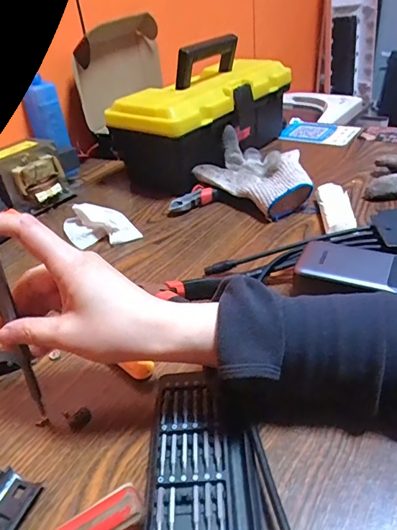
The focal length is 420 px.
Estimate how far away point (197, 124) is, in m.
0.592
